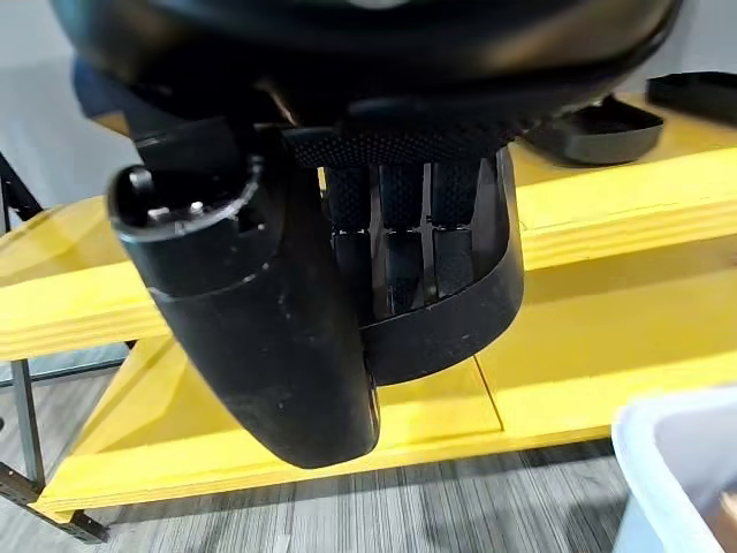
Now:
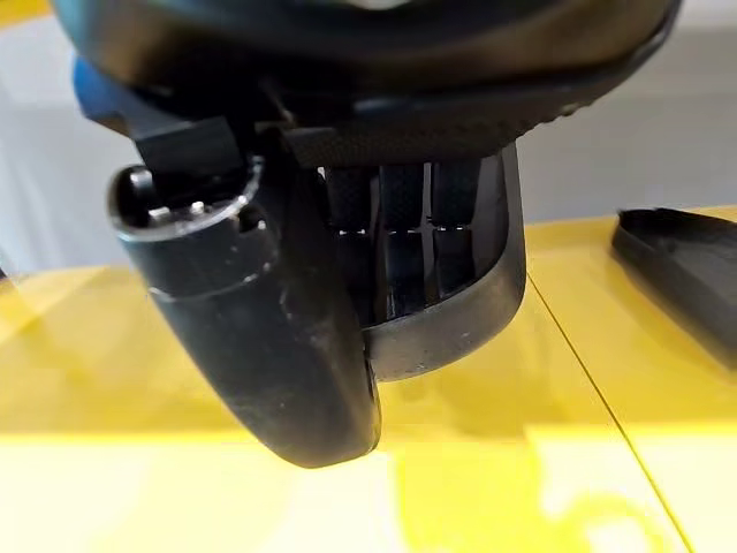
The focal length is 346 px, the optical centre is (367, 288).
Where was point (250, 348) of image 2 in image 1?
on the gripper
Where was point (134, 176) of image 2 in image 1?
on the gripper
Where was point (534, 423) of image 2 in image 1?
hidden
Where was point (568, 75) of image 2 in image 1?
on the gripper
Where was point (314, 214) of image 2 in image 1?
on the gripper
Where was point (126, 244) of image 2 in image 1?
on the gripper
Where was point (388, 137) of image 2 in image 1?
on the gripper
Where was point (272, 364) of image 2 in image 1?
on the gripper
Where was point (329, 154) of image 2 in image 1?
on the gripper
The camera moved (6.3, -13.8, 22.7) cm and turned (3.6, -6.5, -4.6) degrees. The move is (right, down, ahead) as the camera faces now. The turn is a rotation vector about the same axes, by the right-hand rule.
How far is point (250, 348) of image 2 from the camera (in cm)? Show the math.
Match in image 1: it moves with the camera, so can't triangulate
Depth by eye: about 6.3 cm
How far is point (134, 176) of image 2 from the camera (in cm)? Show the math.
Match in image 1: it moves with the camera, so can't triangulate
Depth by eye: about 5.9 cm
